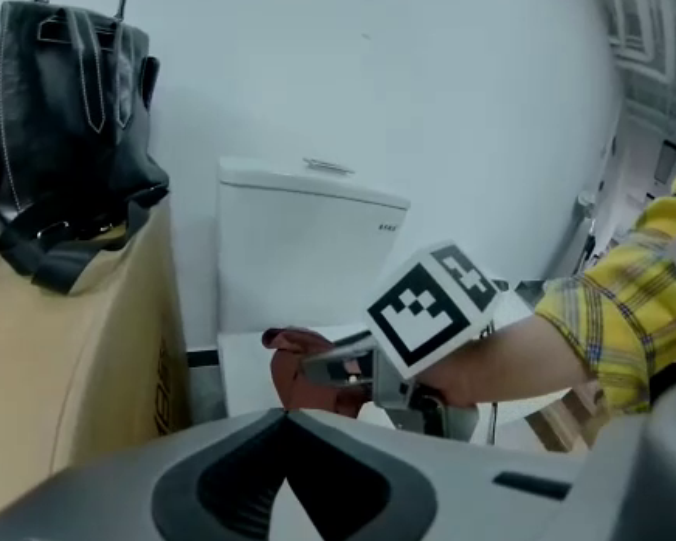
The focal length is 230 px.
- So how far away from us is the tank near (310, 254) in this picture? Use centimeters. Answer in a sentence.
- The depth of the tank near (310, 254) is 40.9 centimeters.
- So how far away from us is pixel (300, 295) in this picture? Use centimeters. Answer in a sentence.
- The depth of pixel (300, 295) is 44.6 centimeters.
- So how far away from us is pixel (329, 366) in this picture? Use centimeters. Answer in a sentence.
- The depth of pixel (329, 366) is 21.1 centimeters.
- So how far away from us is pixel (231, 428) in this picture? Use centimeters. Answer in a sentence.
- The depth of pixel (231, 428) is 7.3 centimeters.
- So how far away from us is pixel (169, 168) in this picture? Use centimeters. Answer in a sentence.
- The depth of pixel (169, 168) is 38.3 centimeters.
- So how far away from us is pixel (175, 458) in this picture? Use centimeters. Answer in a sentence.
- The depth of pixel (175, 458) is 4.8 centimeters.
